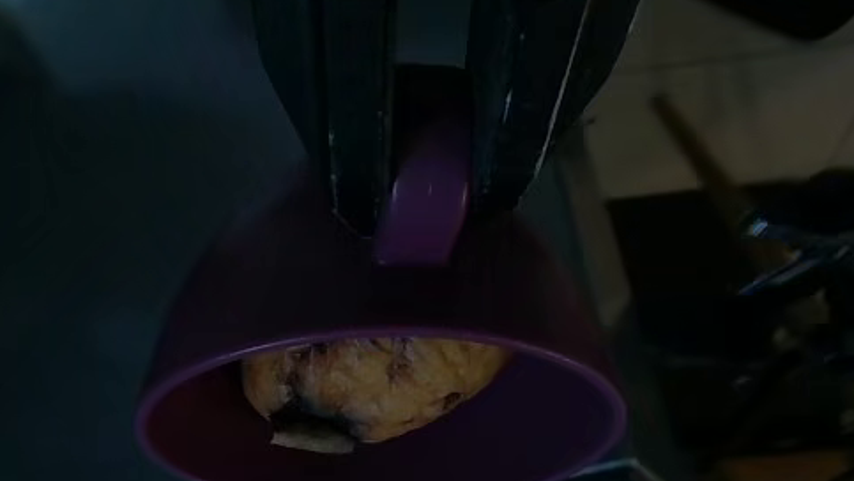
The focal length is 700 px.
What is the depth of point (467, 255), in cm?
9.3
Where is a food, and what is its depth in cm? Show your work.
Pixel: (331, 397)
Edge pixels: (255, 407), (493, 377)
Size in pixels = √((493 − 255)² + (407 − 377)²) = 240 px
Real size ≈ 5.5 cm
Depth = focal length × real size / size in pixels = 700 × 5.5 / 240 = 16.0 cm
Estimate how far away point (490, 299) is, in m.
0.090
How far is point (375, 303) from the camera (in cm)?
8.8
